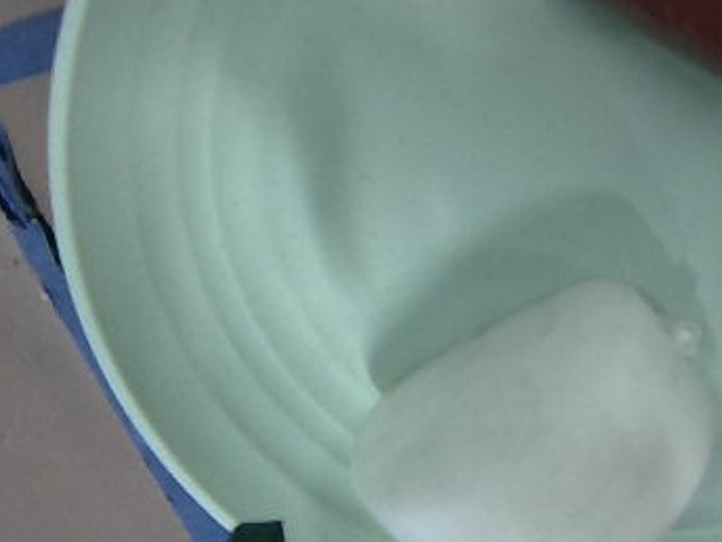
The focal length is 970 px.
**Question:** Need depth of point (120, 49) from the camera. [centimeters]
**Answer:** 14.8 cm, roughly.

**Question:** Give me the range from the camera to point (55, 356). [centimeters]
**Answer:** Approximately 21.2 cm.

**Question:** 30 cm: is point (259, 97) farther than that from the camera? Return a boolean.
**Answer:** False

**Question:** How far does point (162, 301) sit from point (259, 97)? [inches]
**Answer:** Somewhere around 1.6 in.

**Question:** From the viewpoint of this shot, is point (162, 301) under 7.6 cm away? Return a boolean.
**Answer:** False

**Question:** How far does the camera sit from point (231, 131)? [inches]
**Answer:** About 6.6 in from the camera.

